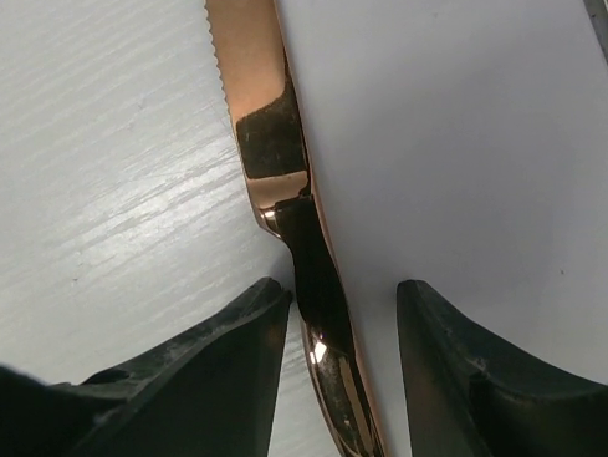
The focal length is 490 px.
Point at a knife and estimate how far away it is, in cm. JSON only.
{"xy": [240, 0], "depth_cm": 13.0}
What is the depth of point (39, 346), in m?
0.158
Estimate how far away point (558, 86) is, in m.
0.141
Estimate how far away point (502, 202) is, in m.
0.150
